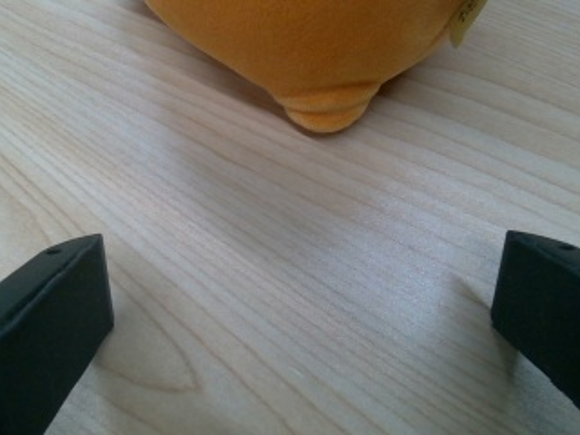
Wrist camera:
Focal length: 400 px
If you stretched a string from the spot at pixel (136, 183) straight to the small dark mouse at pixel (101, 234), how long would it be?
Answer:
I don't see the small dark mouse anywhere in the frame.
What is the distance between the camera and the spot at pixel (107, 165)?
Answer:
Roughly 11.5 cm from the viewpoint.
